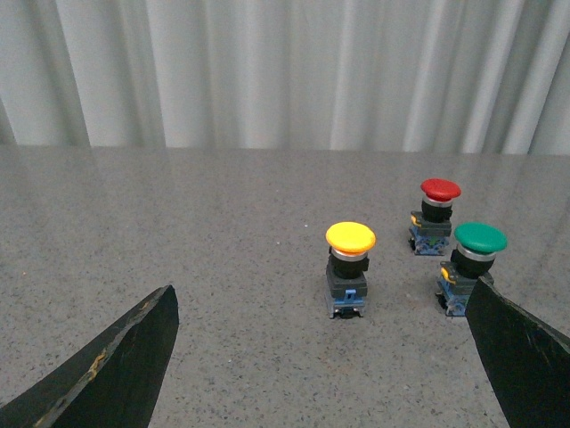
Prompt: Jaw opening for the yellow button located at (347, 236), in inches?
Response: 1.5 in

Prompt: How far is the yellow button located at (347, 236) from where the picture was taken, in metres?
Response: 0.274 m

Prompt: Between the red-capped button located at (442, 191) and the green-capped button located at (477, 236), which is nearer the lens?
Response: the green-capped button

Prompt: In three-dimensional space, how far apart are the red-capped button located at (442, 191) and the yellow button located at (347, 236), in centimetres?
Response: 13.6 cm

